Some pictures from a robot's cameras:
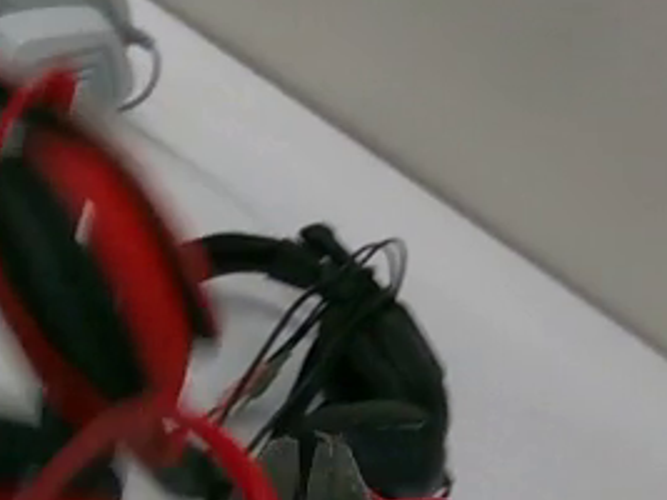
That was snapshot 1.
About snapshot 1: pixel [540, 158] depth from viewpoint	689 millimetres.
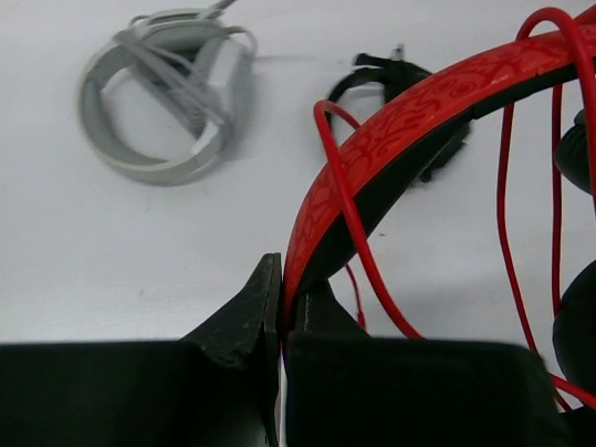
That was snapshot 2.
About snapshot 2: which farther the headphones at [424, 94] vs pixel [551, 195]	Pixel [551, 195].
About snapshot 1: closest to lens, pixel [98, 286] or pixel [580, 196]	Pixel [98, 286].
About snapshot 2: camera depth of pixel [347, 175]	107 millimetres.
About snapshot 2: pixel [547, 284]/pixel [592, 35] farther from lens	Pixel [547, 284].
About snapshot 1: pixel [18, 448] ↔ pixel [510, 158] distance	504 millimetres.
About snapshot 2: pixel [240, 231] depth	495 millimetres.
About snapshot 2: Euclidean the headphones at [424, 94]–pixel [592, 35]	38 millimetres.
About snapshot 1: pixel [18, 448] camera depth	251 millimetres.
